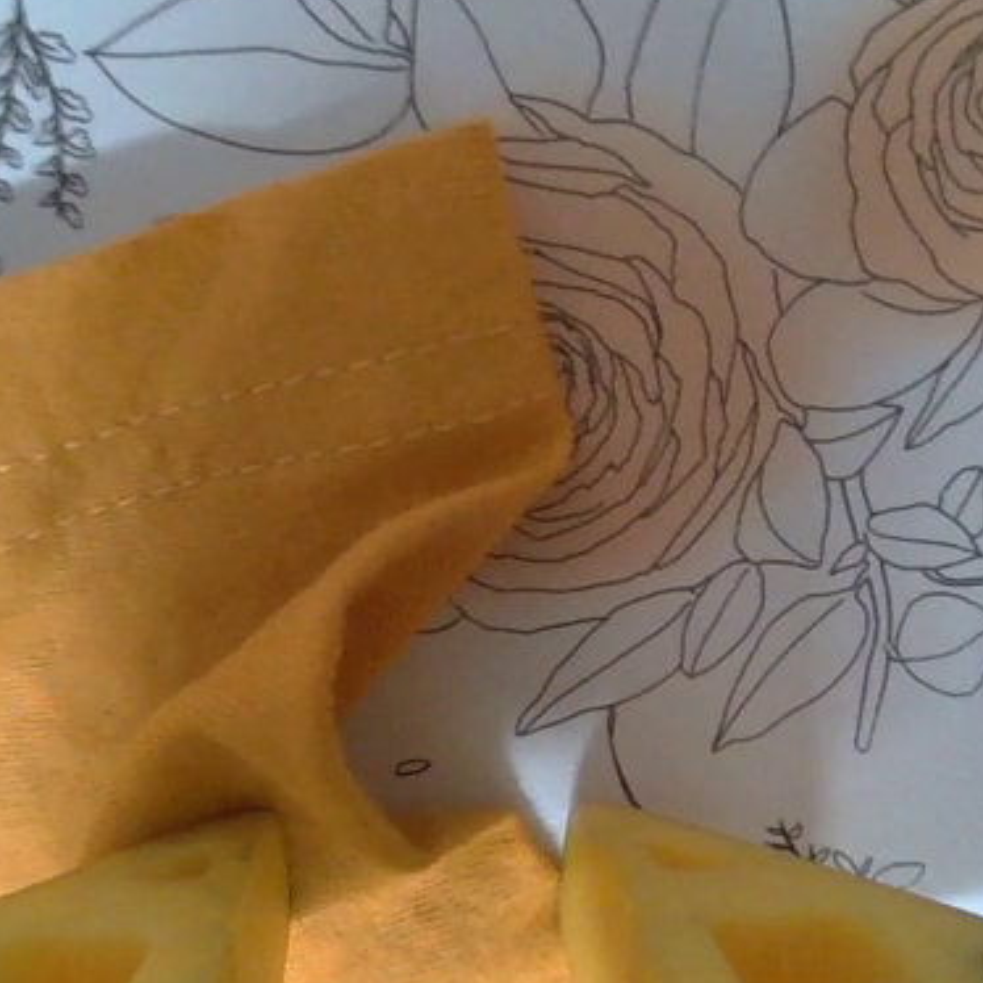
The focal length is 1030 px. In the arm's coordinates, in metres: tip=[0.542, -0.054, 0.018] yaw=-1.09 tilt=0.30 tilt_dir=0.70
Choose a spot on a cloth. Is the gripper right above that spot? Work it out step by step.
Cloth: pixel (27, 597)
Where the gripper would land: (430, 855)
Error right in the picture: about -0.035 m
Error up in the picture: about 0.025 m
Picture right, in the arm's axes = (cos(yaw), sin(yaw)) = (cos(-1.09), sin(-1.09)) = (0.462, -0.887)
Picture up, in the arm's axes = (-sin(yaw), cos(yaw)) = (0.887, 0.462)
Move = error right * picture right + error up * picture up = -0.035 * (0.462, -0.887) + 0.025 * (0.887, 0.462) = (0.006, 0.043) m
New position = tip + move = (0.542, -0.054) + (0.006, 0.043) = (0.548, -0.011) m
Length of the move = sqrt(0.006^2 + 0.043^2) = 0.043 m
Lined up (within 0.02 m)? 0.043 >= 0.02, so no
